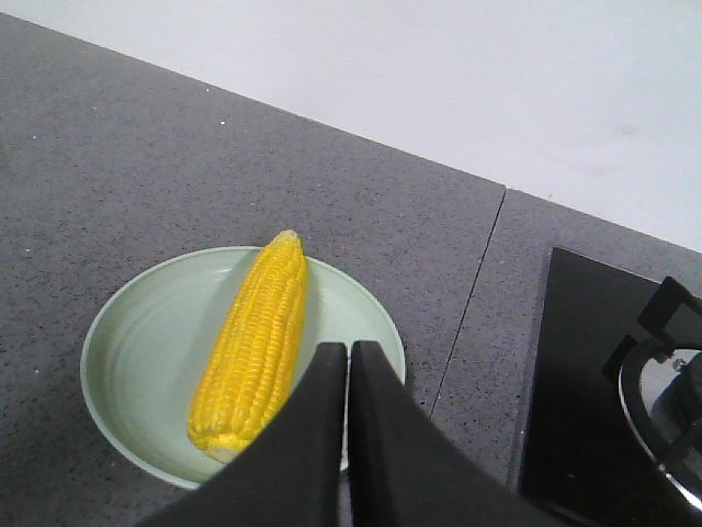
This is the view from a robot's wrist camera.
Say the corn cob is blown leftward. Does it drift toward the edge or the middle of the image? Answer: the edge
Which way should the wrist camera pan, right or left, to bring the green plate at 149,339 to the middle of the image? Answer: left
